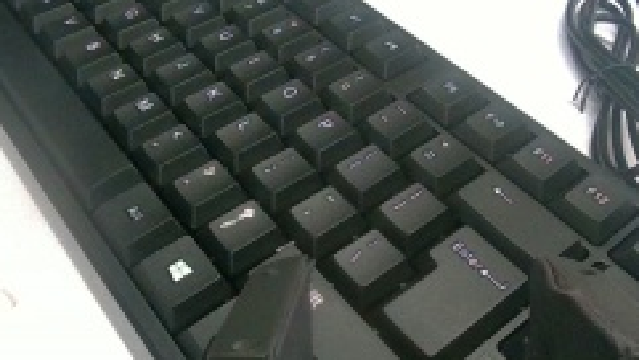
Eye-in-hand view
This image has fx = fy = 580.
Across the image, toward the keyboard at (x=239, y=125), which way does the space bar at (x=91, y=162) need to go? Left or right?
right
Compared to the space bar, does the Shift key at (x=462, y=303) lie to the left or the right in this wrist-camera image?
right
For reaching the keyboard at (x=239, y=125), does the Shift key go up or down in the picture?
up
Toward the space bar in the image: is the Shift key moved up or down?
up
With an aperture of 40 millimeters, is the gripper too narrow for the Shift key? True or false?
false
